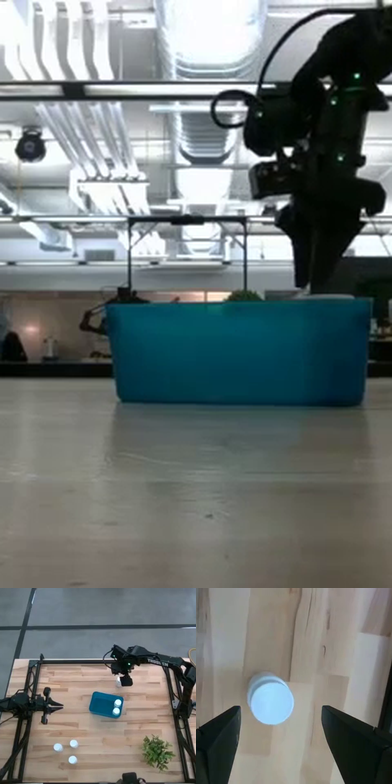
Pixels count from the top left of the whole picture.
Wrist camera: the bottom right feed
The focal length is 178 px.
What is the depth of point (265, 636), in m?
0.203
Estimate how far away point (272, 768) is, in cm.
23.1
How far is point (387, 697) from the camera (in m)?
0.227
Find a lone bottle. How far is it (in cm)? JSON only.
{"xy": [269, 698], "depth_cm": 14.1}
